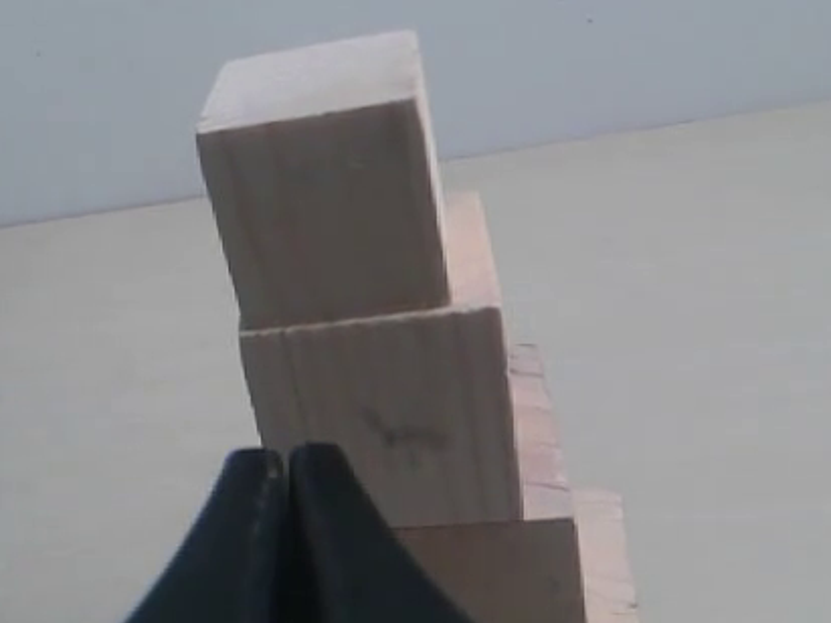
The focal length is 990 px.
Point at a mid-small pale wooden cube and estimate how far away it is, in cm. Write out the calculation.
Pixel: (405, 389)
Endpoints: (246, 382), (504, 355)
Apparent span = sqrt((504 - 246)**2 + (382 - 355)**2) = 259 px
True span ~ 4.7 cm
Depth = focal length * true span / apparent span = 990 * 4.7 / 259 = 18.0 cm
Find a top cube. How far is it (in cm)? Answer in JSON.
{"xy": [316, 146], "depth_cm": 16.4}
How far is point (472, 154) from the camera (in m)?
0.69
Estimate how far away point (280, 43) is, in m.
0.66
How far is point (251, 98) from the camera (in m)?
0.17
